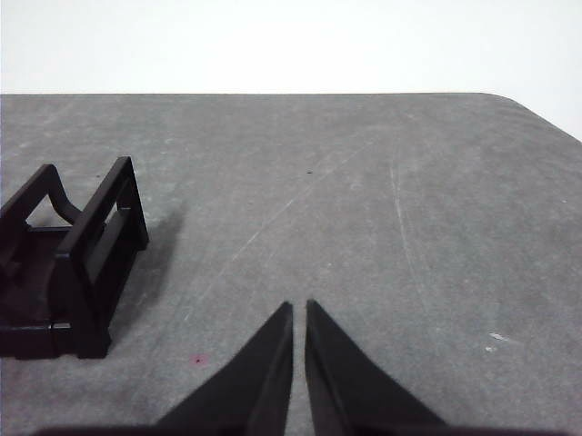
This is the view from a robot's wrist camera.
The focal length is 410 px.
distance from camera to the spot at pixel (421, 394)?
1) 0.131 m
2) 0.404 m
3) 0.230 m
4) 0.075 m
3
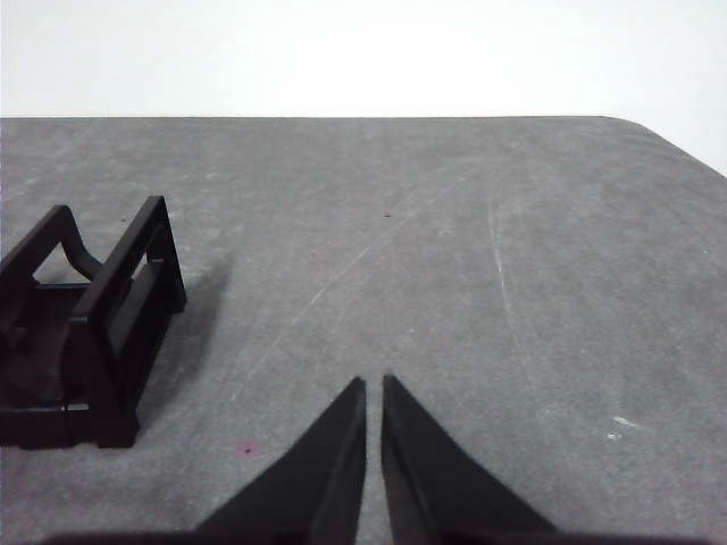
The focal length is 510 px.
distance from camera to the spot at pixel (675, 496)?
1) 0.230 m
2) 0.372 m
1
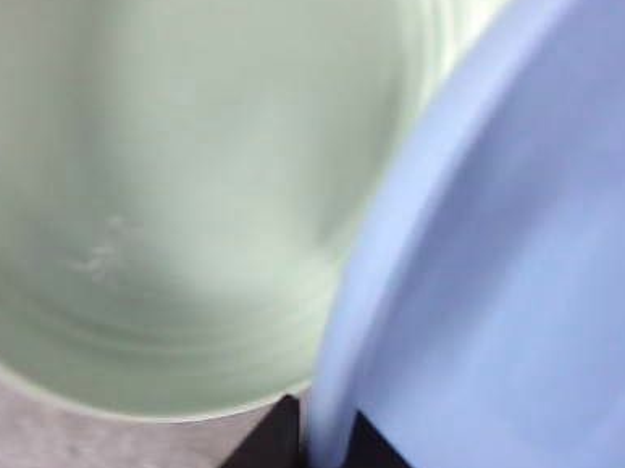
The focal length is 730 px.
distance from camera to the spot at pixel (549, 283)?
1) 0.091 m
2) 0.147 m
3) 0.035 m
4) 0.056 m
2
